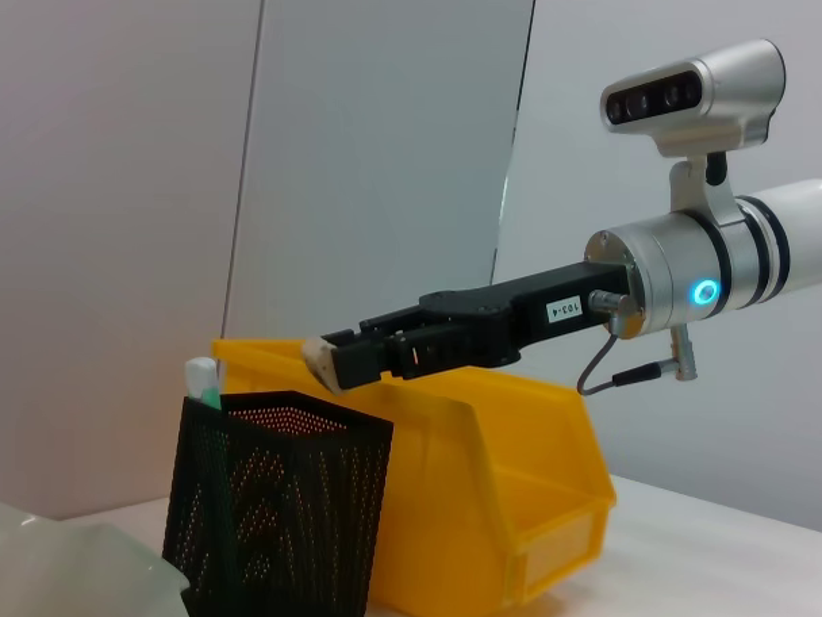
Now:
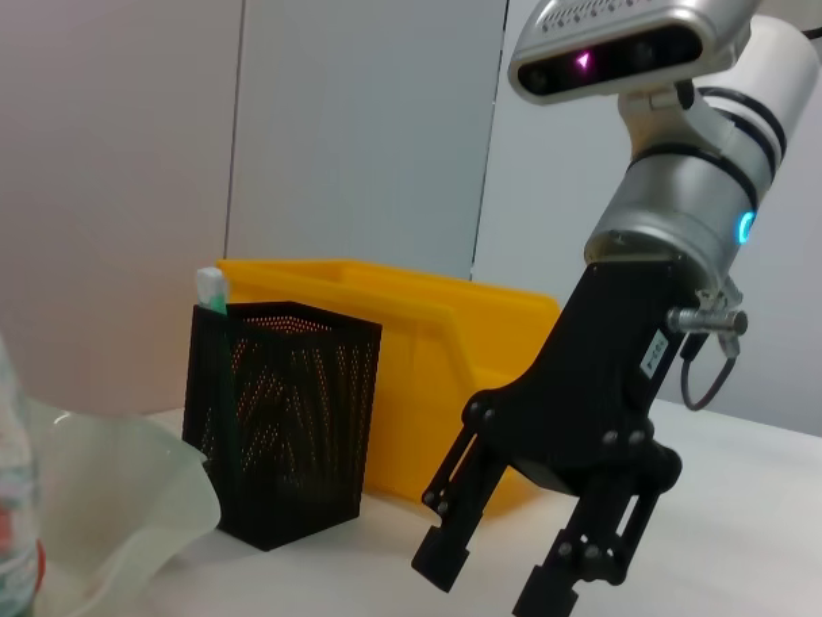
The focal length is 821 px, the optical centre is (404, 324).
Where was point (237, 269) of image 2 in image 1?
[234, 351]
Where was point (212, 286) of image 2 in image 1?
[205, 378]
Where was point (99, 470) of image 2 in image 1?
[65, 587]
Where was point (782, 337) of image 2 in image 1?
[808, 433]
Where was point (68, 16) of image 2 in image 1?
[67, 81]
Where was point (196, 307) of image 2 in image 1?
[187, 399]
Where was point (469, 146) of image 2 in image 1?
[481, 225]
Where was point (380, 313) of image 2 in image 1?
[391, 407]
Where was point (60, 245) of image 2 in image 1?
[43, 322]
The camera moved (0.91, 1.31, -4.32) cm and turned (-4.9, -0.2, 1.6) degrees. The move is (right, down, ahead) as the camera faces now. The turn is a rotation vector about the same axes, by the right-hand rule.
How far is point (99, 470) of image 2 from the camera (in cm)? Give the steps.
Same point in image 1: (65, 587)
Lens distortion: small
With the camera's turn undone = (65, 587) rotated by (4.9, 0.2, -1.6) degrees = (83, 520)
Disparity in y = 520 - 470 = 50 px
Pixels from centre = 520 - 324 = 196 px
Depth = (focal length · move down - pixels from centre · move ahead) / disparity = (821 · 1.31 - 196 · (-4.32)) / 50 = (1075.51 - (-846.72)) / 50 = 1922.23 / 50 = 38.4 cm
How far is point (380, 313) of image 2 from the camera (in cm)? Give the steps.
Same point in image 1: (391, 407)
Lens distortion: small
With the camera's turn undone = (391, 407) rotated by (4.9, 0.2, -1.6) degrees = (395, 337)
Disparity in y = 337 - 313 = 24 px
Pixels from centre = 337 - 324 = 13 px
Depth = (focal length · move down - pixels from centre · move ahead) / disparity = (821 · 1.31 - 13 · (-4.32)) / 24 = (1075.51 - (-56.16)) / 24 = 1131.67 / 24 = 47.2 cm
